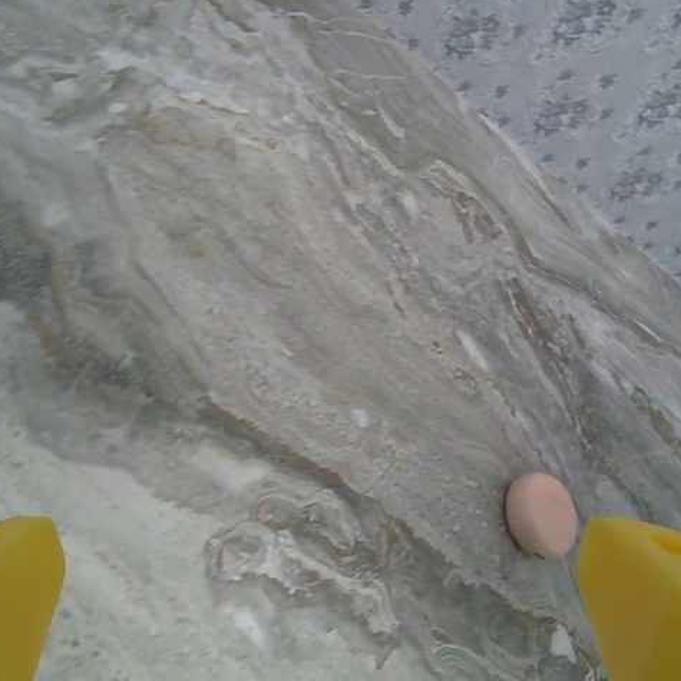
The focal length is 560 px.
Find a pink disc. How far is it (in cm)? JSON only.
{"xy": [541, 512], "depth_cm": 32.2}
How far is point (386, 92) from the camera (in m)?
0.43
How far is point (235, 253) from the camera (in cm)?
29.5
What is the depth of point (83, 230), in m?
0.25
